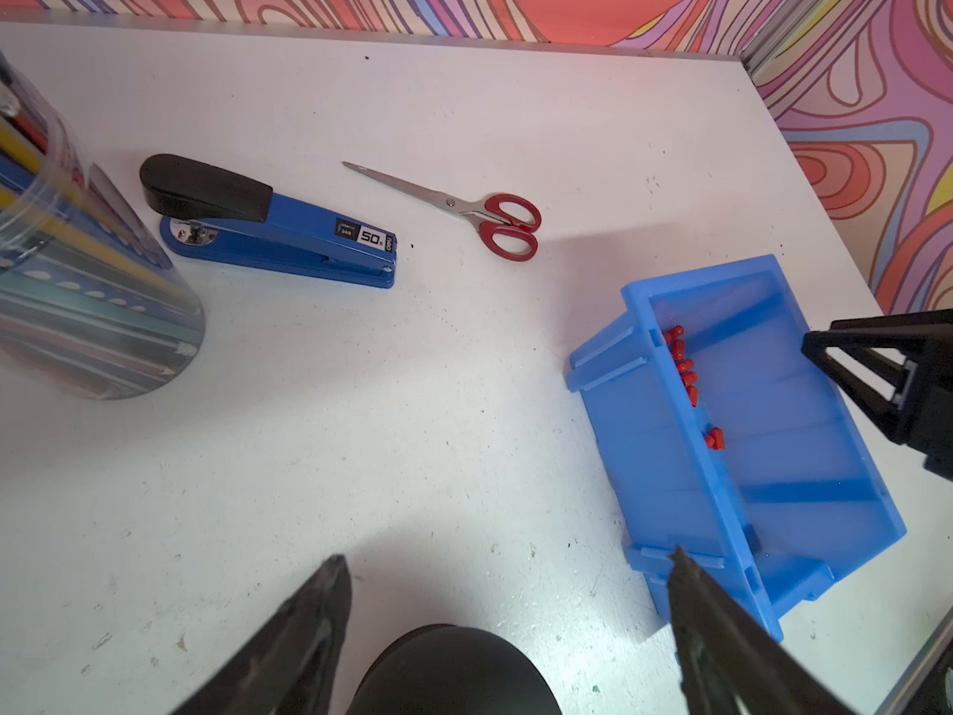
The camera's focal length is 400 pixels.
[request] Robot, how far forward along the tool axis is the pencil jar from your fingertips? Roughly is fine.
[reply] 0.09 metres
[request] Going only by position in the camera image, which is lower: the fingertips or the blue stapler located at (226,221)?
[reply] the fingertips
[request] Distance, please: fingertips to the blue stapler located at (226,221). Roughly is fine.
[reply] 0.27 metres
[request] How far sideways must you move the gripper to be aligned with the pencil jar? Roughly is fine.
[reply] 0.18 metres left
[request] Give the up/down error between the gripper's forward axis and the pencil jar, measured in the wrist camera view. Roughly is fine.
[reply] 0.04 metres up
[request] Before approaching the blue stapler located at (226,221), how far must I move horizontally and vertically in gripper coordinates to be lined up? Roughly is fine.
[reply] 0.18 metres left, 0.04 metres up
